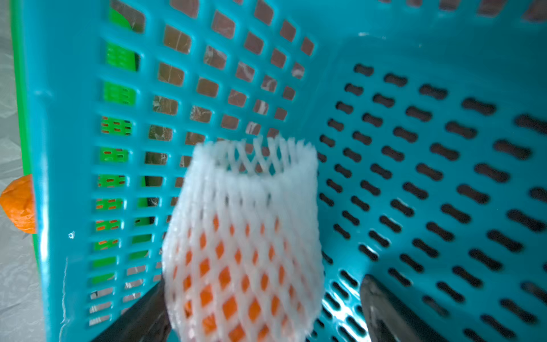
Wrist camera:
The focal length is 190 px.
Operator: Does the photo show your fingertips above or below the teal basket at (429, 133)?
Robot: Below.
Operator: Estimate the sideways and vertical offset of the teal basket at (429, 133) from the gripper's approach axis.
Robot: 6.6 cm right / 6.6 cm up.
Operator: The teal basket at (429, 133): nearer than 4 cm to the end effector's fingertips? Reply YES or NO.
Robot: NO.
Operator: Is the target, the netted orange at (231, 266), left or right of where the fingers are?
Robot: left
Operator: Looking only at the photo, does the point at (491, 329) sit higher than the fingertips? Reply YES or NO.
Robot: NO.
